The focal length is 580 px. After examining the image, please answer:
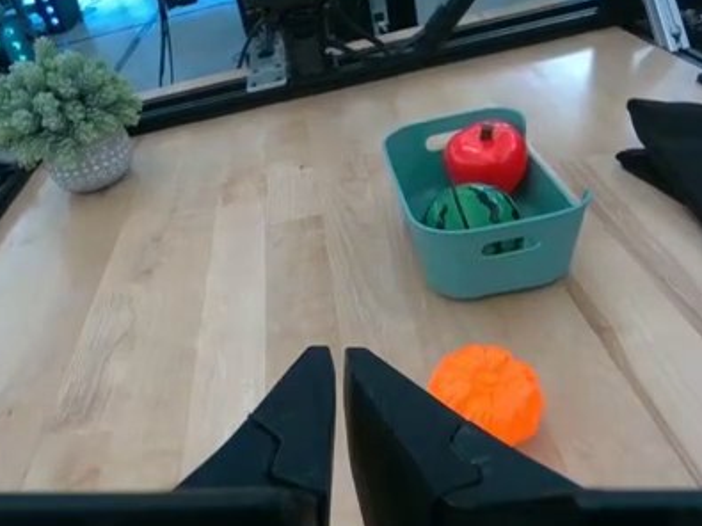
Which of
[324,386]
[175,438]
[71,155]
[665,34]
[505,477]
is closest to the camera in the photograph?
[505,477]

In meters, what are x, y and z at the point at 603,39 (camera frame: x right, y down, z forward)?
(0.281, -0.250, 0.683)

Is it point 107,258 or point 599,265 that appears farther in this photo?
point 107,258

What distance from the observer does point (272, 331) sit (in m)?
0.373

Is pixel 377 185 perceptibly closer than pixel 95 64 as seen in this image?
Yes

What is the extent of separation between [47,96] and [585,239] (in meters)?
0.475

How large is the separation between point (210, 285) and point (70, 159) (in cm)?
23.7

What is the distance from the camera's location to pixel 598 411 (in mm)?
290

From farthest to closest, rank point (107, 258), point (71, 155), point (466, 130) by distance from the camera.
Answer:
1. point (71, 155)
2. point (107, 258)
3. point (466, 130)

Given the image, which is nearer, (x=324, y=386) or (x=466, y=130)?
(x=324, y=386)

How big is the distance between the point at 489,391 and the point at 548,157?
28.9 centimetres

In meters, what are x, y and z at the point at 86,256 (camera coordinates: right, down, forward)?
(-0.236, -0.006, 0.491)

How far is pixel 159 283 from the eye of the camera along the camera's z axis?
439 millimetres

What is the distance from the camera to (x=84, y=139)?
534mm

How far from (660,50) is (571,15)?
0.132m

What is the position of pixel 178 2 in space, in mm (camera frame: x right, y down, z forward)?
(-361, -544, 1177)

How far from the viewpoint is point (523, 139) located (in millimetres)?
418

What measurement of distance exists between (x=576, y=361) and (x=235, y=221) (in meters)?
0.297

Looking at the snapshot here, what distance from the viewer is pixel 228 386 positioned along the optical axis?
340mm

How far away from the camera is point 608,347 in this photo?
0.321 meters

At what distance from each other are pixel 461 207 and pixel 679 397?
14.6cm

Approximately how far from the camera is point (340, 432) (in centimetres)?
29.8

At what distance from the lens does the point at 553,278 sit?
0.356 meters
